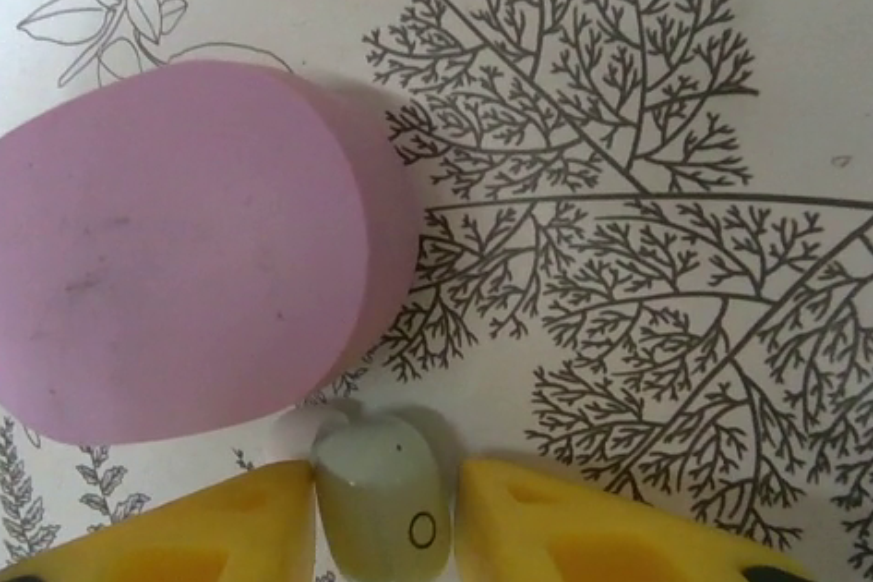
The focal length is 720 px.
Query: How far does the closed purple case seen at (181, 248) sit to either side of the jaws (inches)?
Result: I'd say 0.9 inches left.
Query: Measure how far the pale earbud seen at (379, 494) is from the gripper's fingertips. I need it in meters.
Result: Looks like 0.004 meters.
